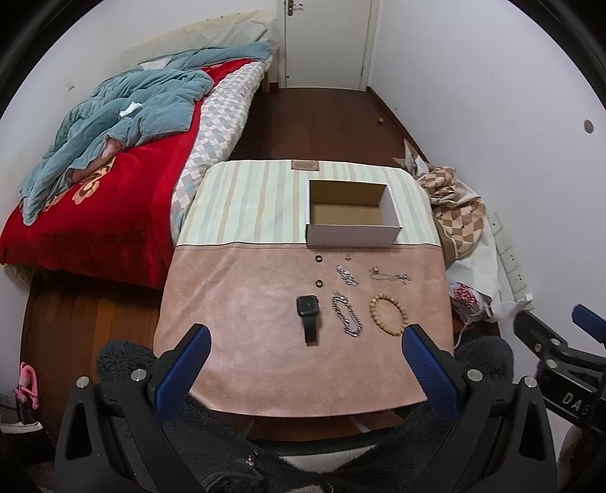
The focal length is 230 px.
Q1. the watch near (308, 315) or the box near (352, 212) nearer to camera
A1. The watch

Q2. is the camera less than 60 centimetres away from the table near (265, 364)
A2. Yes

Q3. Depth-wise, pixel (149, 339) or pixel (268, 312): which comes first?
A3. Pixel (268, 312)

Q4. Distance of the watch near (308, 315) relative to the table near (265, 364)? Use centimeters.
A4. 11 centimetres

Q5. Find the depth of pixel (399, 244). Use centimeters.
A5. 48 centimetres

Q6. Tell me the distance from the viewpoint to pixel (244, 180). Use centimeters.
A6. 56 centimetres

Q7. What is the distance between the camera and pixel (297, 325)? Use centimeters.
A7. 39 centimetres

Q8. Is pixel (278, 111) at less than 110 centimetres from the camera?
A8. No

